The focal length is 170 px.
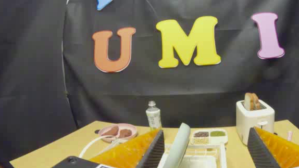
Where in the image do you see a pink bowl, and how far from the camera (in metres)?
[120, 128], 0.857 metres

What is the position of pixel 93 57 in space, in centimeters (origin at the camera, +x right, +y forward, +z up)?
(-39.3, 107.7, 18.6)

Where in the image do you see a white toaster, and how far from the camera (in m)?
(255, 120), 0.500 m

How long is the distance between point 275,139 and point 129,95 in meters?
0.95

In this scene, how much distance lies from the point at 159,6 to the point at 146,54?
342mm

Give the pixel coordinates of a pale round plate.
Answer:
[176, 153]

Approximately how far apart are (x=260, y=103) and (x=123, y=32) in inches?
34.90

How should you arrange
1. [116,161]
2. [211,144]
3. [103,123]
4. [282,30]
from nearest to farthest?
[116,161]
[211,144]
[282,30]
[103,123]

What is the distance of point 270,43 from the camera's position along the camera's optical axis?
0.72 metres

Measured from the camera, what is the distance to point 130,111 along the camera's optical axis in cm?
103.2

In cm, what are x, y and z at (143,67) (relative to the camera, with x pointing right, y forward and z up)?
(-3.3, 97.9, 10.5)

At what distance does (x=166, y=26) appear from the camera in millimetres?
911

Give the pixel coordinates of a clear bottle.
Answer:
(153, 115)

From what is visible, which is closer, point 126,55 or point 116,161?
point 116,161

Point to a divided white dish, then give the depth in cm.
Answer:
(209, 136), 66.9 cm

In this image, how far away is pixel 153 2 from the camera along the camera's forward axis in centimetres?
91.7

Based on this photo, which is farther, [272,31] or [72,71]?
[72,71]

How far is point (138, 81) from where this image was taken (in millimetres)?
996

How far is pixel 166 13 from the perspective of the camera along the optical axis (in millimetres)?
900

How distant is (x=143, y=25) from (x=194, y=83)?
0.49m

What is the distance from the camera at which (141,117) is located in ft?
3.33

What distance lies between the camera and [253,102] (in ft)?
1.89
